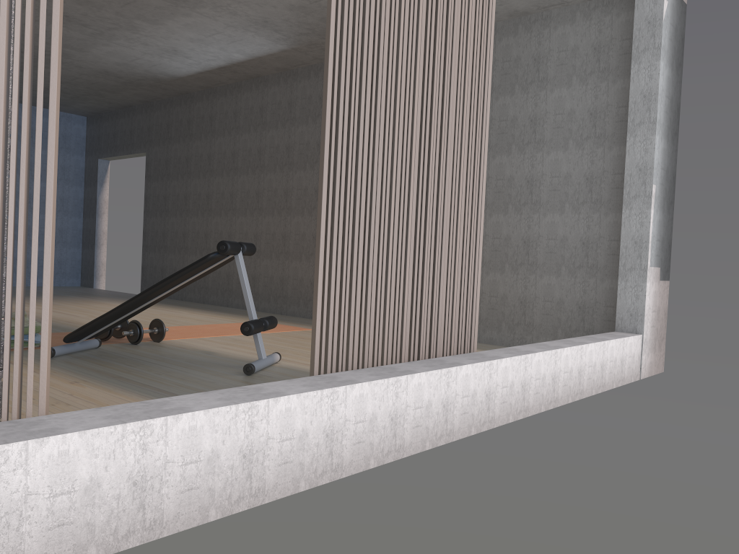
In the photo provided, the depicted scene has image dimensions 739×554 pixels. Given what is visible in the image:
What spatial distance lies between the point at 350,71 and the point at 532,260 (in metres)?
3.25

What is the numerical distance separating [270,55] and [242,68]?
69cm

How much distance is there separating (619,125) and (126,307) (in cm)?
371

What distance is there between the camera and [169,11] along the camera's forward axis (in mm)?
5605

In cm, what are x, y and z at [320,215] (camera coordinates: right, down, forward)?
(-17, -22, 229)

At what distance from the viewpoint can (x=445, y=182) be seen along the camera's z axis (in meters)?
2.86

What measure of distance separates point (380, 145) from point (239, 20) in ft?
12.8

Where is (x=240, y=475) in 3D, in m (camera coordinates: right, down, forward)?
(-0.36, 0.56, 1.81)

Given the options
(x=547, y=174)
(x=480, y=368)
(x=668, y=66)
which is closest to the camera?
(x=480, y=368)

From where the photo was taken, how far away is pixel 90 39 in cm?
648

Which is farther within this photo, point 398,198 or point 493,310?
point 493,310

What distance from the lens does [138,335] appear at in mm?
4458

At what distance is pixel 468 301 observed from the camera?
10.0ft

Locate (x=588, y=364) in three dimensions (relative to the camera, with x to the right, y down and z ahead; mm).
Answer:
(1258, 504, 3676)

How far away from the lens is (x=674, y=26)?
177 inches

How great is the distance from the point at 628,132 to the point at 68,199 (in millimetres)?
8834

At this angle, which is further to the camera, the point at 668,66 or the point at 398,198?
the point at 668,66

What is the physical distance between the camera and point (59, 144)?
10120 mm

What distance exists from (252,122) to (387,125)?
5.46 meters

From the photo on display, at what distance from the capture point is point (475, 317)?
3.12 metres

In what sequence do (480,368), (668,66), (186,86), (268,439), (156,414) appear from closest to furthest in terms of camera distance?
(156,414), (268,439), (480,368), (668,66), (186,86)

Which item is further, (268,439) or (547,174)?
(547,174)

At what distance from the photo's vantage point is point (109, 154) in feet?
32.5
